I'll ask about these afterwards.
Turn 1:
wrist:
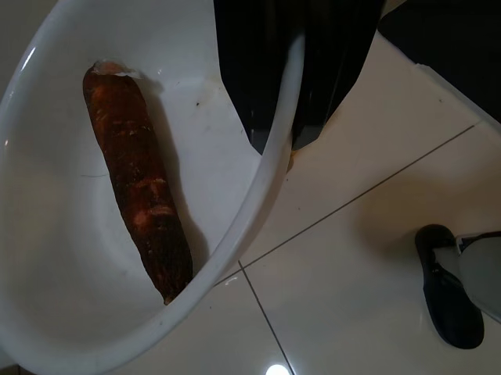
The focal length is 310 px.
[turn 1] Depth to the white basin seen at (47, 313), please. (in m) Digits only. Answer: 0.123
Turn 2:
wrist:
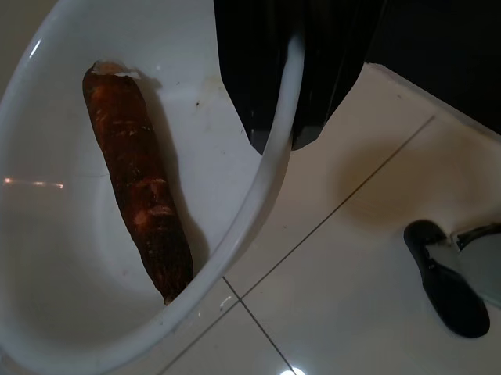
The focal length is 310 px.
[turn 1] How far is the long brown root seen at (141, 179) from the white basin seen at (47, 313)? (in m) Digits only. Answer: 0.065
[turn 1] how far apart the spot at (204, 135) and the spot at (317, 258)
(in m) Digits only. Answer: 0.541
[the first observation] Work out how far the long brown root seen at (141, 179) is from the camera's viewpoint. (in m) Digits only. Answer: 0.126
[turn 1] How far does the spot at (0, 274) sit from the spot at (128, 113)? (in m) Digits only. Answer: 0.090
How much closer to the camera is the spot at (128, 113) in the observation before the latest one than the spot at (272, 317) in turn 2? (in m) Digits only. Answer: 0.489
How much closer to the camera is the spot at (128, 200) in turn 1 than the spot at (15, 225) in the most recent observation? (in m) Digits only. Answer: 0.031
